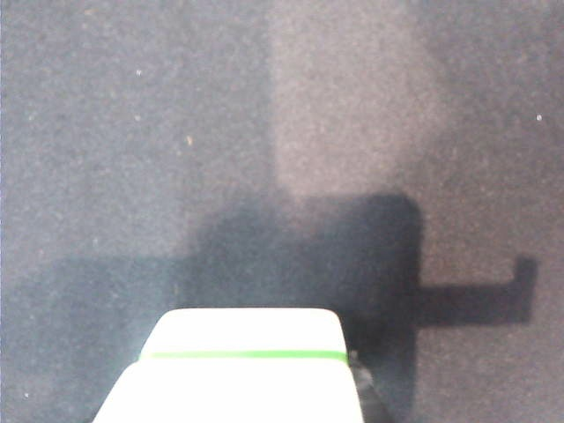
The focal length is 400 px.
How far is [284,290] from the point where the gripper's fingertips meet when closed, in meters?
0.02

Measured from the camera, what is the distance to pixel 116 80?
0.09 metres

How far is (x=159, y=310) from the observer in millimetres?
101

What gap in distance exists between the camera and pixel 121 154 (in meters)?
0.09

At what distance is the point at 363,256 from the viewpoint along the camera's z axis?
100mm

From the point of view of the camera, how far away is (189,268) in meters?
0.10

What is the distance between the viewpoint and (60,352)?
0.345ft

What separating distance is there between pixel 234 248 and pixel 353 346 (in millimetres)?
41

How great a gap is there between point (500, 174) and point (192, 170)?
2.89 inches

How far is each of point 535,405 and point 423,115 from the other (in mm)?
86

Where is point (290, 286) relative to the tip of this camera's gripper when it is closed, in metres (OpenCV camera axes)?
(0.009, -0.019, 0.006)

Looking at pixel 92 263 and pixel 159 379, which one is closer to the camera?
pixel 159 379

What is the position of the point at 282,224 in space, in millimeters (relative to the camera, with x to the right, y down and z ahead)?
(-2, 3, 98)

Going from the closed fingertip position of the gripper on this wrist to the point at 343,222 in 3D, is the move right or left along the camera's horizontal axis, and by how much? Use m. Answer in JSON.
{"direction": "right", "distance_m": 0.022}

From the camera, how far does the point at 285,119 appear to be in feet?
0.31

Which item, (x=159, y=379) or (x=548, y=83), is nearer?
(x=159, y=379)

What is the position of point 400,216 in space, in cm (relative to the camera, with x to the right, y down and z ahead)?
(2.7, 0.1, 9.8)

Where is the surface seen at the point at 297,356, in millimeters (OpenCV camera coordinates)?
(2, 28, 78)

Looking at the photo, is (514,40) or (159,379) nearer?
(159,379)

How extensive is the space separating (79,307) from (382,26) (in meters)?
0.10

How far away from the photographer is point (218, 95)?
0.09 meters

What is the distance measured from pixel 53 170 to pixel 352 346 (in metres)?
0.09

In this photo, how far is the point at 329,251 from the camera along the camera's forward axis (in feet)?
0.33
